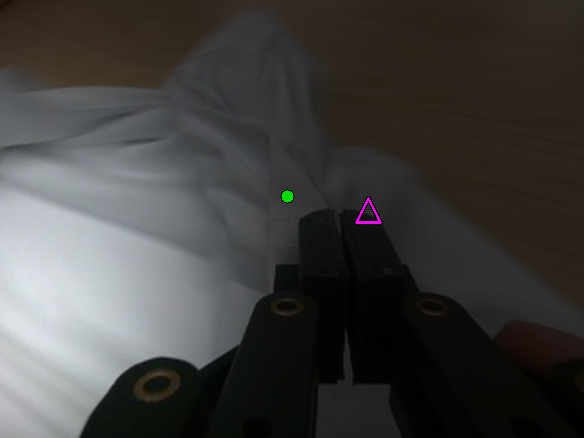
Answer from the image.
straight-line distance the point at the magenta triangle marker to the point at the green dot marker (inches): 1.3
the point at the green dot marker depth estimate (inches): 5.8
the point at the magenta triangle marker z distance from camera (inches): 6.2
